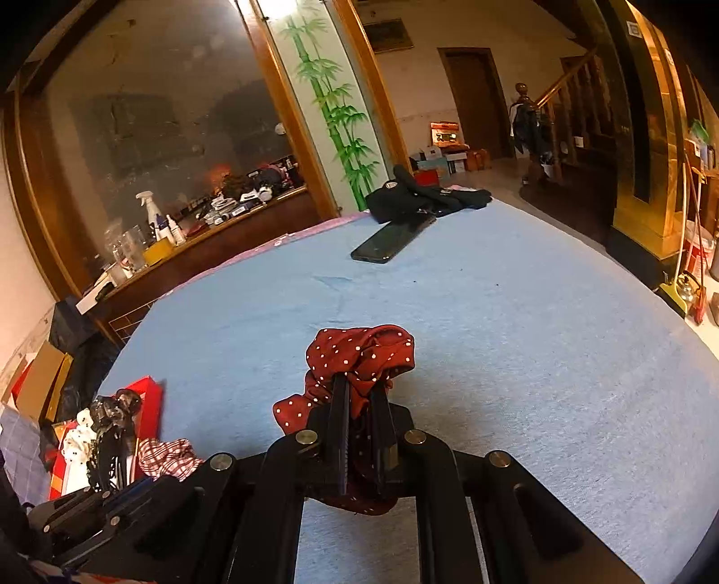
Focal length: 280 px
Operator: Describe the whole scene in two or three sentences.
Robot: A dark two-jawed gripper holds a bunched, dotted piece of fabric above a table with a blue covering. A phone and a dark cloth item lie toward the far side of the table, and a box of assorted fabric items sits at the left. Behind the table are a cluttered ledge, a panel with a bamboo design, a door and a wooden staircase.
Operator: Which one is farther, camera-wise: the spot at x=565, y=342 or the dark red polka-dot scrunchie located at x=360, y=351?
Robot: The spot at x=565, y=342
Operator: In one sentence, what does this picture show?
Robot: It shows a gripper grasping a piece of patterned fabric over a cloth-covered table inside a home-like room.
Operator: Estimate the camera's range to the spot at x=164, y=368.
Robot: 36 centimeters
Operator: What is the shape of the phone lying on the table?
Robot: It is a flat rectangle.
